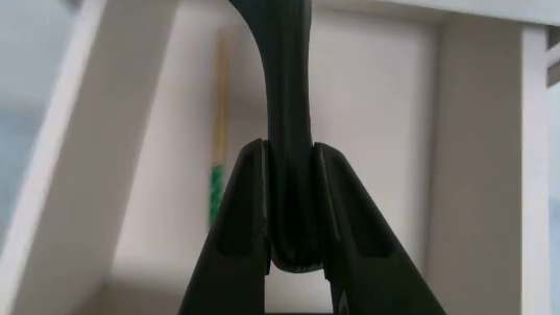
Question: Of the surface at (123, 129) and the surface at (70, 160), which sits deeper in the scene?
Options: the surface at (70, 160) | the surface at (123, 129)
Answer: the surface at (123, 129)

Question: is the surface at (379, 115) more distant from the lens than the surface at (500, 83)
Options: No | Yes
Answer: Yes

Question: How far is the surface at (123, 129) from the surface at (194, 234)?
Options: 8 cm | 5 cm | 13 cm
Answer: 13 cm

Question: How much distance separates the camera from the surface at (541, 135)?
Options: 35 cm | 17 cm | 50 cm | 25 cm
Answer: 25 cm

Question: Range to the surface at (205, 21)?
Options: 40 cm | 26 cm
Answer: 40 cm

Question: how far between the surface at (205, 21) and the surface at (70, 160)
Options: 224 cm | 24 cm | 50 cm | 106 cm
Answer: 24 cm

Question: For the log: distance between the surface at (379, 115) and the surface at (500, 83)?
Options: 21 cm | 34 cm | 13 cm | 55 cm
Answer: 13 cm

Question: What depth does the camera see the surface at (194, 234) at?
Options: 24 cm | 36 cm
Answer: 36 cm

